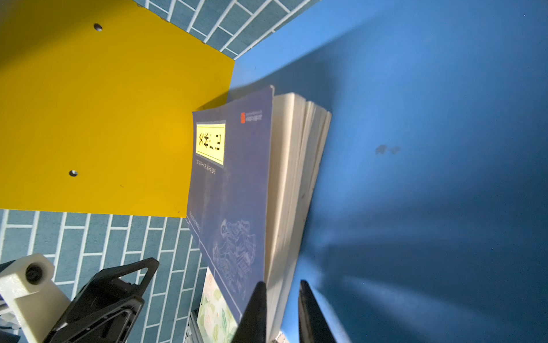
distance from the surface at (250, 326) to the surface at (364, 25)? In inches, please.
5.6 inches
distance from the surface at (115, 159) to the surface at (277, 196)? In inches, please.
7.8 inches
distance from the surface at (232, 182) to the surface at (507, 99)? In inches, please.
5.2 inches
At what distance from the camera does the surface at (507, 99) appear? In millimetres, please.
59 millimetres
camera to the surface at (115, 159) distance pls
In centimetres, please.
20.4 centimetres
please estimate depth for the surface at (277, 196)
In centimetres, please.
9.6 centimetres
